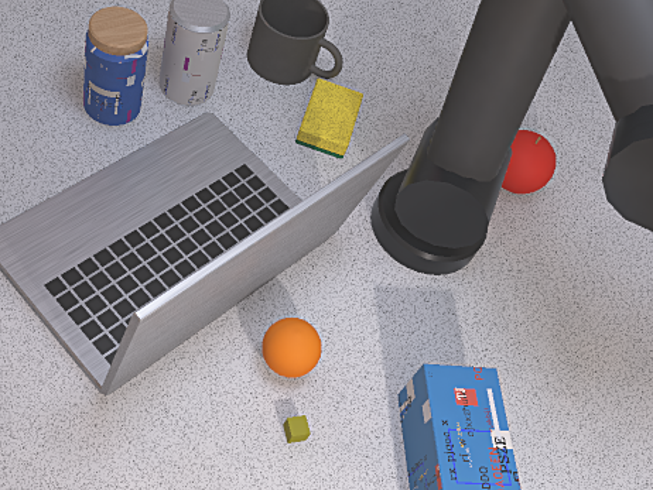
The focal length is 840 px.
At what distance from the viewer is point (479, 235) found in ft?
2.818

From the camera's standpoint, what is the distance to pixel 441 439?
2.432ft

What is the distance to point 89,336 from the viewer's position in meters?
0.769

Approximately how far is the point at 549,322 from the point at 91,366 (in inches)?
19.15

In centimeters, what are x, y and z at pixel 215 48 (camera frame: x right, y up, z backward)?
(-12.0, 21.3, -90.5)

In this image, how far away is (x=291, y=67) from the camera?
1004 mm

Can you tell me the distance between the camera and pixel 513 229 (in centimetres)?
99.5

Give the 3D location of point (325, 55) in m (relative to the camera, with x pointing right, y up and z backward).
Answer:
(-0.002, 0.241, -1.076)

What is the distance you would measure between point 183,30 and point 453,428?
18.95 inches

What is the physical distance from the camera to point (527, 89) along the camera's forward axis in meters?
0.745

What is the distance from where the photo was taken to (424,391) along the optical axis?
0.771 metres

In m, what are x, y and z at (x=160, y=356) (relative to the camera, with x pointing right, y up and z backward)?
(-0.154, -0.104, -0.776)

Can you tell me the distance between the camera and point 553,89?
1149 mm

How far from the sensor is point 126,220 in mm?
849
